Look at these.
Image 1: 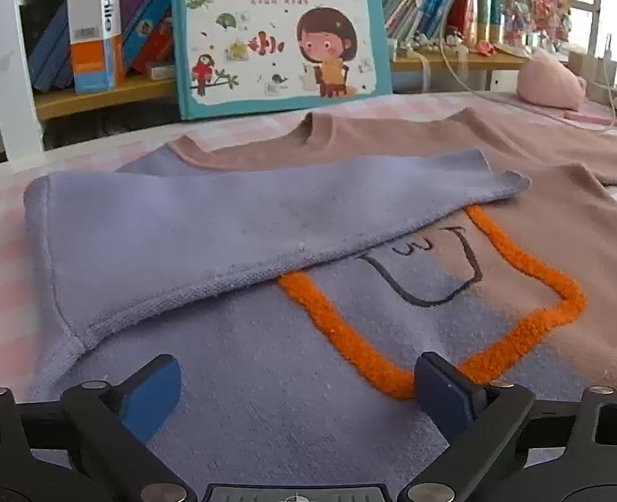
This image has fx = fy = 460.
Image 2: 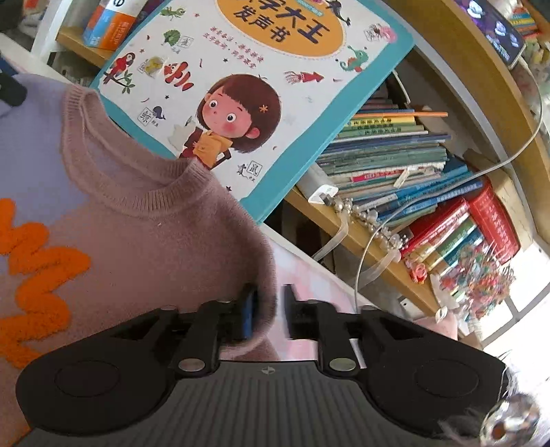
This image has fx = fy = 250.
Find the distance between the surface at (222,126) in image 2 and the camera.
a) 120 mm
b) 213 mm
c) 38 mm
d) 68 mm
b)
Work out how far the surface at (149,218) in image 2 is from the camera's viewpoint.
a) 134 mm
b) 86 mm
a)
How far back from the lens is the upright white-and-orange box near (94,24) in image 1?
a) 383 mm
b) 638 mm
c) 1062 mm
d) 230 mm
a)
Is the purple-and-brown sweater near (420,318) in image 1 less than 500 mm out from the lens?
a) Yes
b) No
a)
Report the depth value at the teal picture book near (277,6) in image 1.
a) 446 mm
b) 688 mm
a)
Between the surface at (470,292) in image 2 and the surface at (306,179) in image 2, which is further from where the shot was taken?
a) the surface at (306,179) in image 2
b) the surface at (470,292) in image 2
b)
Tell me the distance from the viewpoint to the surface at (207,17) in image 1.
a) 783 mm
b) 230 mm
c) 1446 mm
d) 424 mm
d)
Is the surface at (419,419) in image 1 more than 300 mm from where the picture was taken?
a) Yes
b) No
b)
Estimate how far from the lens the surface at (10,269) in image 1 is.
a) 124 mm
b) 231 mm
b)
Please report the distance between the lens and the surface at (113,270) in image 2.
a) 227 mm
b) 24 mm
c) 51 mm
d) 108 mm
d)
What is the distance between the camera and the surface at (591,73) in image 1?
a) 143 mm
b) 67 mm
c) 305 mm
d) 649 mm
d)
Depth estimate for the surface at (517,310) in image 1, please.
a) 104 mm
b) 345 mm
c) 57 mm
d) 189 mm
d)
